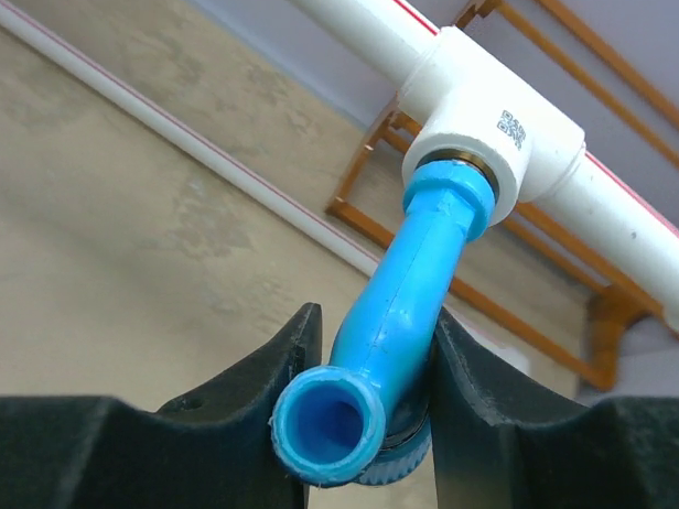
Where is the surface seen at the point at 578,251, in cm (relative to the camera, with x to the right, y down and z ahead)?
(29.4, -0.3, 56.6)

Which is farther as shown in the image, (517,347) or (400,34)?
(517,347)

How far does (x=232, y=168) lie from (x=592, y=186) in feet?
1.512

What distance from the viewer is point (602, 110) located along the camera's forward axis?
1.801 feet

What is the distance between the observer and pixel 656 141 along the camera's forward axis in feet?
1.530

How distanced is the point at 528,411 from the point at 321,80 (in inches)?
27.17

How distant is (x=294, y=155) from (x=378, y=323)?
21.50 inches

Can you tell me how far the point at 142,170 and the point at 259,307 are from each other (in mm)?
195

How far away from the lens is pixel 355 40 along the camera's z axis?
0.539ft

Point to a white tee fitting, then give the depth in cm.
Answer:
(497,130), 14.3 cm

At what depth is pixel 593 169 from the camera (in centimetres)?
16.5

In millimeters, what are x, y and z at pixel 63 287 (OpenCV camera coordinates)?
(-248, 30, 450)

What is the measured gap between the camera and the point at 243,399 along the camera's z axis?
0.078m

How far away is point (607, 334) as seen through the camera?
0.710m

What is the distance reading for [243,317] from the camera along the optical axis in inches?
19.89

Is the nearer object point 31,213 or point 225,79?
point 31,213

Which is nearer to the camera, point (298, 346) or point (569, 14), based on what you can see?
point (298, 346)

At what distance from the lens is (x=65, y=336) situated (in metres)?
0.432
